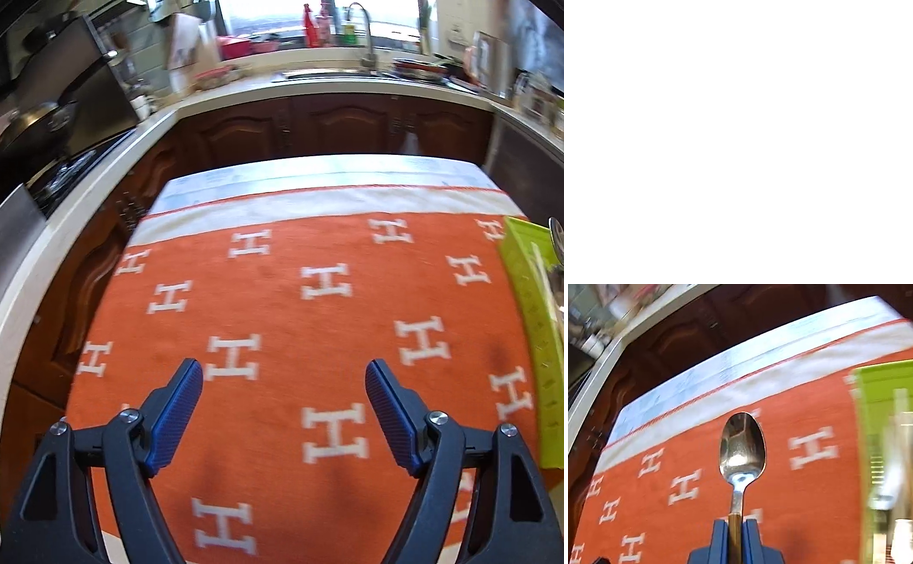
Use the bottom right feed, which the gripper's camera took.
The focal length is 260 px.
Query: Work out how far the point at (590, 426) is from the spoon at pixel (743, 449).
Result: Roughly 632 millimetres.
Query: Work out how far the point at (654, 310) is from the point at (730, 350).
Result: Roughly 489 millimetres.
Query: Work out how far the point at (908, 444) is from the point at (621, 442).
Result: Roughly 516 millimetres.
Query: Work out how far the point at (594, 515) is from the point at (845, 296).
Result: Roughly 914 millimetres.
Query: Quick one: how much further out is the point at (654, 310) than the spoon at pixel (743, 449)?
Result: Roughly 684 millimetres.
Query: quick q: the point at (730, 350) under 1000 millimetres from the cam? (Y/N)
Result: Y.
